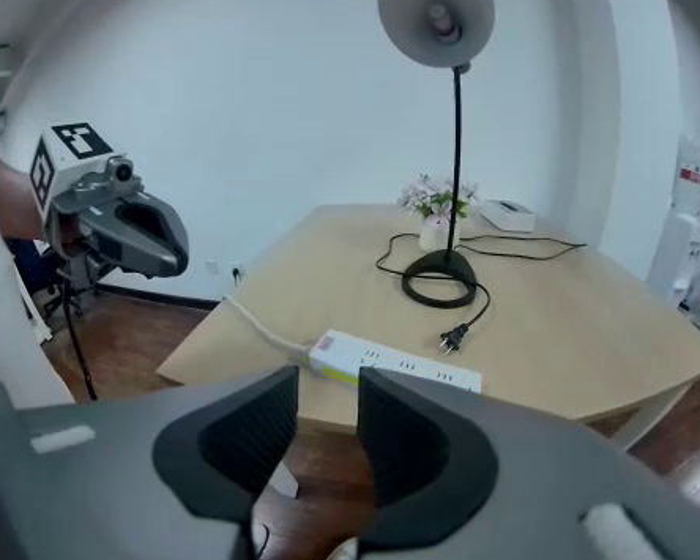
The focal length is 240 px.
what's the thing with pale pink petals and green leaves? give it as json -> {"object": "flowers in a white pot"}
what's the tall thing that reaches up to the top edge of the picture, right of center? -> it's a desk lamp with a black stem and a round base.
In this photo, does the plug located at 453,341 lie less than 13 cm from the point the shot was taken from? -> no
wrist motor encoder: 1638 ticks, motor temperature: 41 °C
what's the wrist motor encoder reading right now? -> the wrist motor encoder reads 1638 ticks.
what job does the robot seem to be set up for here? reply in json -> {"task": "plugging the lamp into the power strip"}
